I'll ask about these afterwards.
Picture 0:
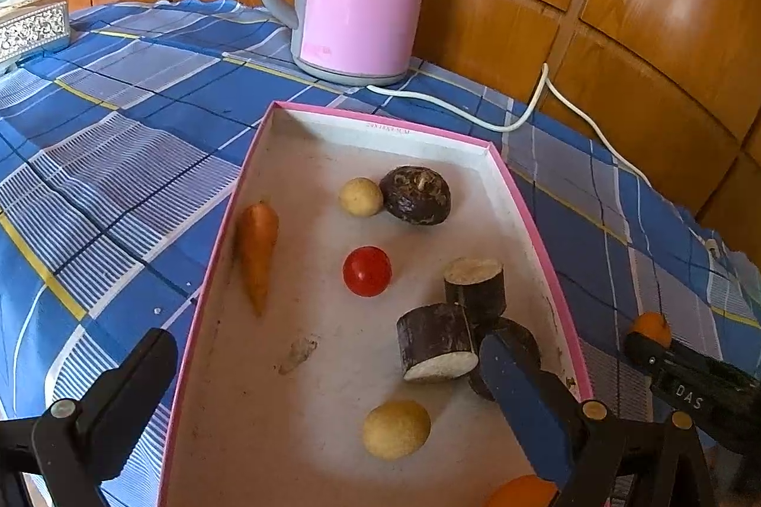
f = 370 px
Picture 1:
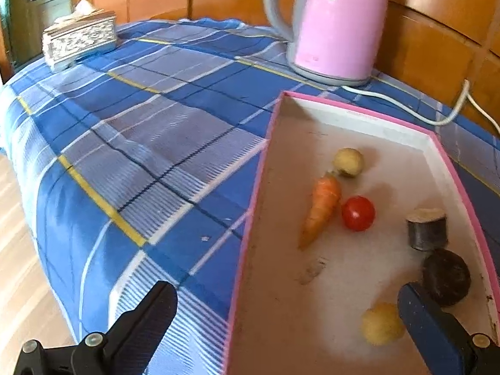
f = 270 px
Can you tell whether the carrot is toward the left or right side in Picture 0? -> Left
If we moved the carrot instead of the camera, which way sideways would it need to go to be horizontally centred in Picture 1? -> Left
